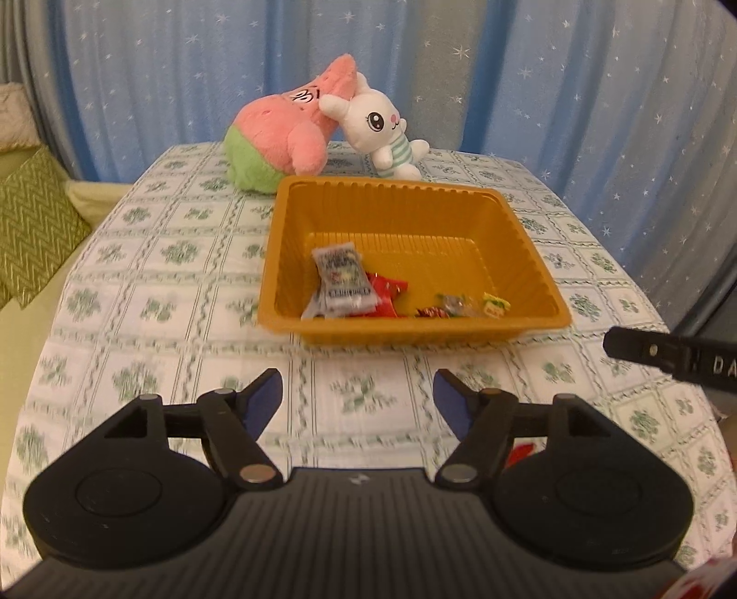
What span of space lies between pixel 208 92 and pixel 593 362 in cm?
94.5

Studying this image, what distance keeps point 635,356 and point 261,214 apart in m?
0.427

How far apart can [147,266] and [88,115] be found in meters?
0.955

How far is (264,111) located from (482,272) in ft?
1.144

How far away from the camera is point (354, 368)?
28.8cm

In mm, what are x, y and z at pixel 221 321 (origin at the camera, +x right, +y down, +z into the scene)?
(-129, 28, 306)

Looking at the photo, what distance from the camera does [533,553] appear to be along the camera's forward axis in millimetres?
37

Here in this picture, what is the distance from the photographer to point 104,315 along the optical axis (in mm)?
286

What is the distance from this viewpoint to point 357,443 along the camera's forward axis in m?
0.241

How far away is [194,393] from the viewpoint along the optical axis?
25.0 centimetres

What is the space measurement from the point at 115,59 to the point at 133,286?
34.40 inches

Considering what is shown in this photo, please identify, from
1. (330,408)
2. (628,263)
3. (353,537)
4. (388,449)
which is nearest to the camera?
(353,537)

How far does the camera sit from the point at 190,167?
523mm

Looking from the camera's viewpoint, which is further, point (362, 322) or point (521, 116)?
point (521, 116)

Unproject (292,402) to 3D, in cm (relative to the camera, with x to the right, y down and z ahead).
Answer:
(-5.3, 8.8, 25.9)

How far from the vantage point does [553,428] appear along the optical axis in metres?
0.070

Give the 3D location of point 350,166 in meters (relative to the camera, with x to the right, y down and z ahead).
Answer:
(-0.015, -0.213, 0.558)

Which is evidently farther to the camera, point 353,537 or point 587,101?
point 587,101

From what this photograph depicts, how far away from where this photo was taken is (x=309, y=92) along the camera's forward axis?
0.439 m

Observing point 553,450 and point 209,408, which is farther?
point 209,408

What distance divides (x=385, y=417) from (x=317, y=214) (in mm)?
239

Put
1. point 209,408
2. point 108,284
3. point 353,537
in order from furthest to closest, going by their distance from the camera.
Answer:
point 108,284, point 209,408, point 353,537

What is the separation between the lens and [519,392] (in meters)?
0.280
